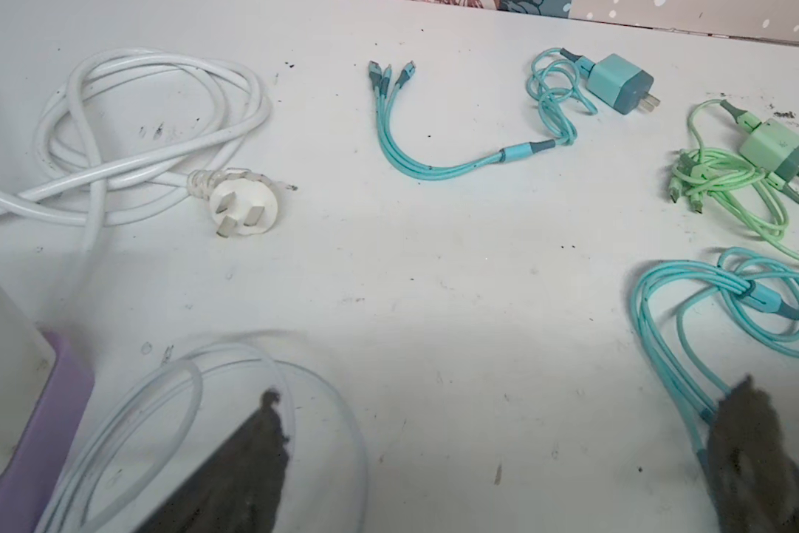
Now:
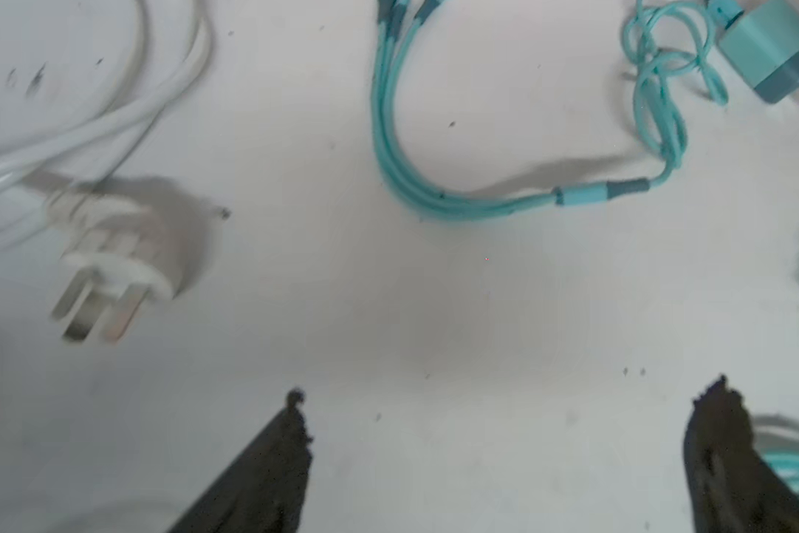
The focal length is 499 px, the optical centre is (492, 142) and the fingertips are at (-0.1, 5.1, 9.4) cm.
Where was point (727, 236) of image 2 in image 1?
[611, 179]
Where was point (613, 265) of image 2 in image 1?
[543, 195]
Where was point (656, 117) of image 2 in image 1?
[555, 121]
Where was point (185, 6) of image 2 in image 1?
[252, 86]
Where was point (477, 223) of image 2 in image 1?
[455, 178]
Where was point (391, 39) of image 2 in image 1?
[382, 96]
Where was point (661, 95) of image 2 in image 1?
[556, 112]
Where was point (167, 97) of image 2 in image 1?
[249, 128]
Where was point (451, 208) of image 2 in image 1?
[437, 173]
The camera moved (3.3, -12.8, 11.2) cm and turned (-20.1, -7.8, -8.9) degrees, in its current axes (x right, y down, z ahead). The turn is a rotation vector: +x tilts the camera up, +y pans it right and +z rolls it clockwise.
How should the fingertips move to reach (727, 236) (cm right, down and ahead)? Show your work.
Same point in image 1: (611, 179)
Lens distortion: small
With the camera's turn undone = (611, 179) rotated by (20.1, 7.8, 8.9) degrees = (697, 24)
Parallax in y = 24 - 236 = -212 px
Pixels from centre = 24 - 142 = -118 px
Depth = (focal length × move down - pixels from centre × move ahead) / parallax = (499 × (-12.8) - (-118) × 11.2) / (-212) = (-6387.2 - (-1321.6)) / (-212) = -5065.6 / (-212) = 23.9 cm
Right of the camera ≈ 11.3 cm
Down from the camera ≈ 4.3 cm
From the fingertips = (right, down, depth) - fingertips = (11.3, 4.3, 23.9) - (-0.1, 5.1, 9.4) = (11.4, -0.8, 14.5) cm
If I closed now, would that point be between the fingertips? no
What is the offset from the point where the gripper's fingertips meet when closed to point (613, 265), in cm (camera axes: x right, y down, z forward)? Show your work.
Same point in image 1: (543, 195)
Lens distortion: small
With the camera's turn undone = (543, 195) rotated by (20.1, 7.8, 8.9) degrees = (620, 30)
Parallax in y = 30 - 265 = -235 px
Pixels from centre = 30 - 142 = -112 px
Depth = (focal length × move down - pixels from centre × move ahead) / parallax = (499 × (-12.8) - (-112) × 11.2) / (-235) = (-6387.2 - (-1254.4)) / (-235) = -5132.8 / (-235) = 21.8 cm
Right of the camera ≈ 5.3 cm
Down from the camera ≈ 5.0 cm
From the fingertips = (right, down, depth) - fingertips = (5.3, 5.0, 21.8) - (-0.1, 5.1, 9.4) = (5.4, -0.1, 12.4) cm
If I closed now, would that point be between the fingertips? no
